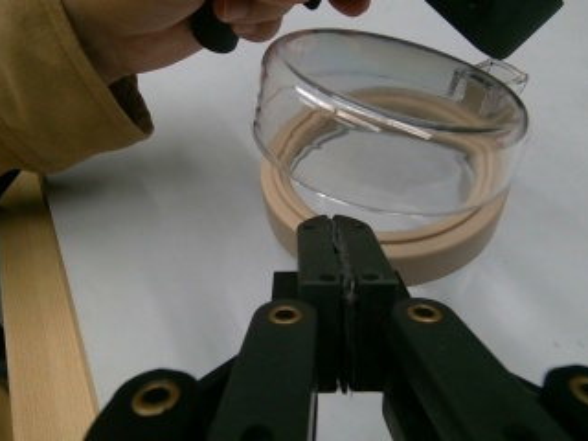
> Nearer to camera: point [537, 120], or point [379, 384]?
Point [379, 384]
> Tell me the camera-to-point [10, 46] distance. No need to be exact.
7 inches
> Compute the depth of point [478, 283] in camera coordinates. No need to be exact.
8 inches
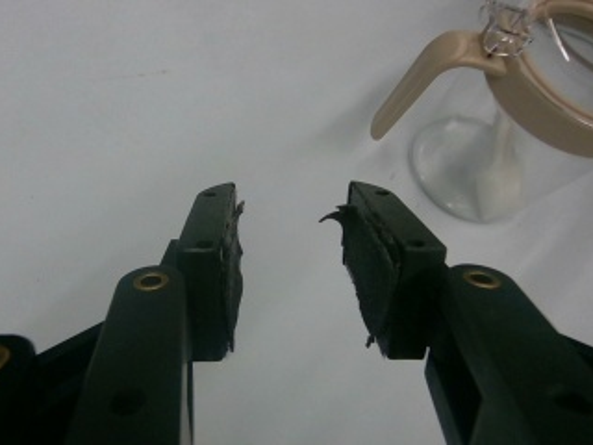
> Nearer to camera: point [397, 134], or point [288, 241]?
Point [288, 241]
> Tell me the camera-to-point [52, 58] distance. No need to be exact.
9 inches
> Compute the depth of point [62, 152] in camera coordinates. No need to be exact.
8 inches
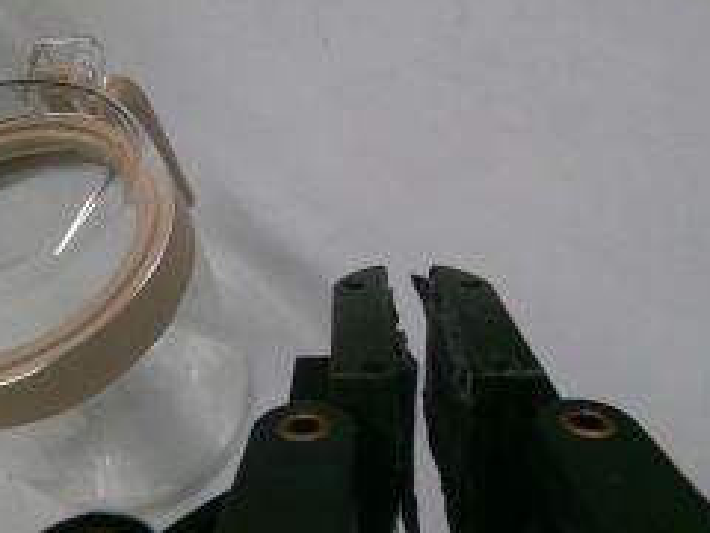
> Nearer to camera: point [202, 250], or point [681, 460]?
Point [681, 460]
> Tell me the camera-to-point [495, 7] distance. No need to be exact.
13 inches
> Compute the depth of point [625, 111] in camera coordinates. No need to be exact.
11 inches
